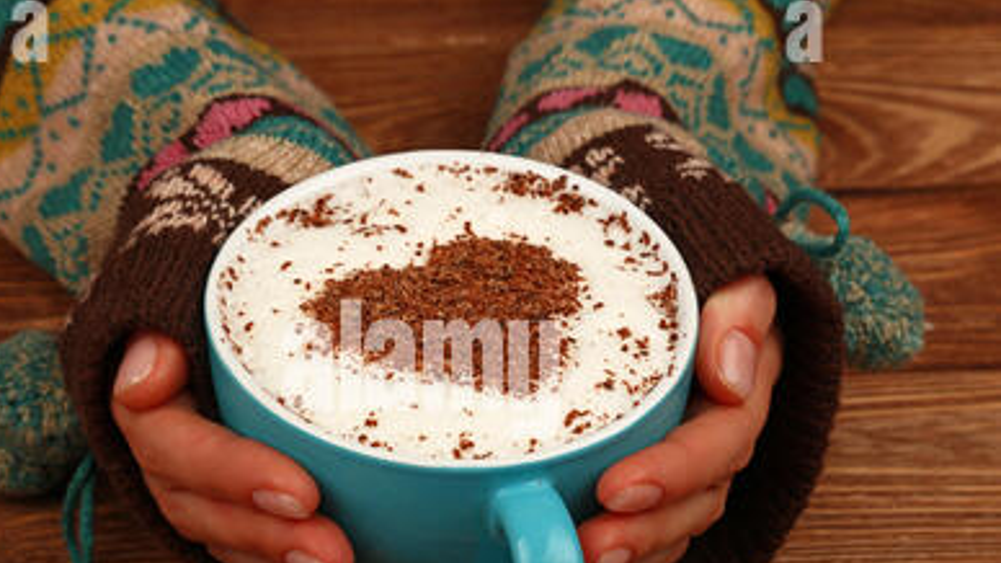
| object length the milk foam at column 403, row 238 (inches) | 4.4 |
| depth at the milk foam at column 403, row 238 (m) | 0.464 |
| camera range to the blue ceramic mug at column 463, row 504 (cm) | 40.6 |
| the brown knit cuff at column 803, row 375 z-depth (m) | 0.484 |
